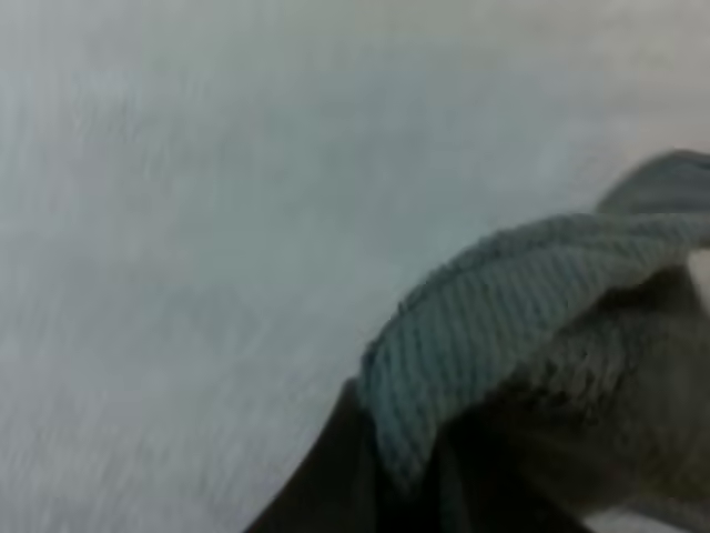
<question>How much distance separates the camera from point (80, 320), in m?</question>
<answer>approximately 0.404 m</answer>
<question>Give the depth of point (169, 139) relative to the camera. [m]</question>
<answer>approximately 0.419 m</answer>
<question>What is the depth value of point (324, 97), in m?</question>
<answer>approximately 0.396 m</answer>
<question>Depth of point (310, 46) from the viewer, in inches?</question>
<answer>approximately 16.0 in</answer>
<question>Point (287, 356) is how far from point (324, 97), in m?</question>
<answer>approximately 0.153 m</answer>
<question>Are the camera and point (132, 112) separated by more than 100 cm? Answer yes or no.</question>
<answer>no</answer>
